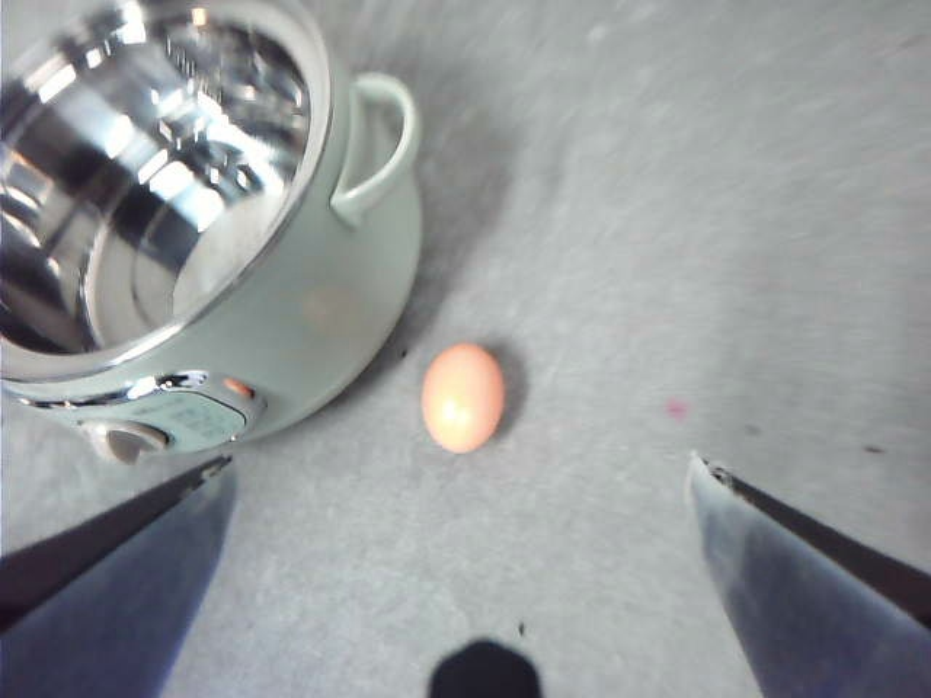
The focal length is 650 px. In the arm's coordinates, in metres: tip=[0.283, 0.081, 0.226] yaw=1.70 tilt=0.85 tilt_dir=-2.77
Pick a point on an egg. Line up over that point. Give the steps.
Egg: at (463, 397)
Where the gripper would land: (587, 585)
Error right in the image ~ -0.052 m
Error up in the image ~ 0.086 m
Image right, in the arm's axes = (cos(yaw), sin(yaw)) = (cos(1.70), sin(1.70)) = (-0.129, 0.992)
Image up, in the arm's axes = (-sin(yaw), cos(yaw)) = (-0.992, -0.129)
Move = error right * image right + error up * image up = -0.052 * (-0.129, 0.992) + 0.086 * (-0.992, -0.129) = (-0.079, -0.063) m
Target = tip + move = (0.283, 0.081) + (-0.079, -0.063) = (0.204, 0.018) m
Distance to move = sqrt((-0.079)**2 + (-0.063)**2) = 0.101 m
Lined up before moving (within 0.02 m)? 0.101 >= 0.02, so no
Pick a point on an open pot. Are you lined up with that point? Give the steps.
Open pot: at (313, 311)
Where the gripper would land: (587, 585)
Error right in the image ~ -0.112 m
Error up in the image ~ 0.115 m
Image right, in the arm's axes = (cos(yaw), sin(yaw)) = (cos(1.70), sin(1.70)) = (-0.129, 0.992)
Image up, in the arm's axes = (-sin(yaw), cos(yaw)) = (-0.992, -0.129)
Move = error right * image right + error up * image up = -0.112 * (-0.129, 0.992) + 0.115 * (-0.992, -0.129) = (-0.100, -0.126) m
Target = tip + move = (0.283, 0.081) + (-0.100, -0.126) = (0.183, -0.045) m
Distance to move = sqrt((-0.100)**2 + (-0.126)**2) = 0.161 m
Lined up (within 0.02 m)? 0.161 >= 0.02, so no
